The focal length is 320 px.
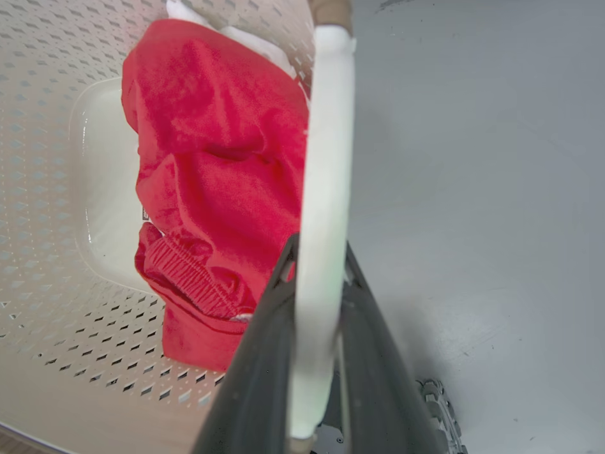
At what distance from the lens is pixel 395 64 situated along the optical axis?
369mm

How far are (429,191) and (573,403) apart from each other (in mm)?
345

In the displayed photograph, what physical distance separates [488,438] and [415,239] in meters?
0.32

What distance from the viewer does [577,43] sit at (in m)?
0.34

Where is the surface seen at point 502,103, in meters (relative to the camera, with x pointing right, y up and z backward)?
(0.239, 0.148, -0.364)

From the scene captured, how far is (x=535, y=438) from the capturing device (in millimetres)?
422

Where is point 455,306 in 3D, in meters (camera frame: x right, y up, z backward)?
(0.205, -0.106, -0.418)

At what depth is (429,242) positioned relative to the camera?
41.0 cm

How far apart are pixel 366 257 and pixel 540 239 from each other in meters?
0.21

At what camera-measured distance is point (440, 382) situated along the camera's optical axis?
0.44 m

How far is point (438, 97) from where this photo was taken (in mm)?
373

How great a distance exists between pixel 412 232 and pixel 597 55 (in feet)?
0.96

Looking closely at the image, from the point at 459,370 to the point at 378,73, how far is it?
0.41 meters

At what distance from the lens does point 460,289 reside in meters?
0.41

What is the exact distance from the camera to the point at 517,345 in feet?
1.32

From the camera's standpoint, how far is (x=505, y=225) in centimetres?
38.0

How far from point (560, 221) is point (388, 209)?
0.20 m

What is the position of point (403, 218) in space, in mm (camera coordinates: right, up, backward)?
(133, 12, -411)
